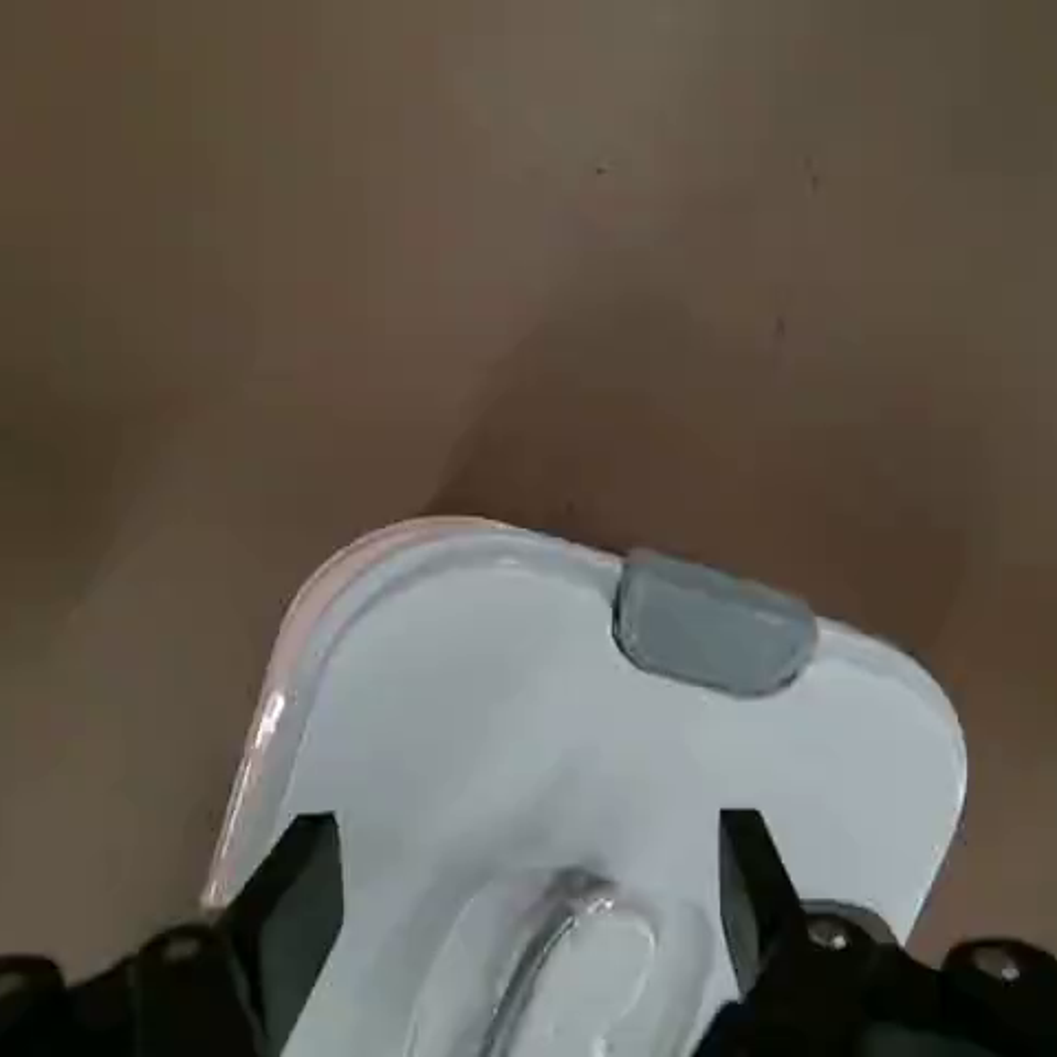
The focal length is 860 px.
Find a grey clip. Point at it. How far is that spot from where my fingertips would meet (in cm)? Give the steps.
Where the fingertips would meet: at (535, 831), depth ≈ 15.6 cm
Grey clip: at (699, 626), depth ≈ 26.9 cm
Forward = object depth - fingertip depth = 26.9 - 15.6 = 11.3 cm
Right of the fingertips ≈ 4.5 cm
Down from the fingertips ≈ -2.5 cm
Total distance = √(forward² + right² + down²) = √(11.3² + 4.5² + (-2.5)²) = 12.4 cm
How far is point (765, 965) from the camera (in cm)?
9.8
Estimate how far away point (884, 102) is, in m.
0.392
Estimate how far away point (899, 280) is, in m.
0.411
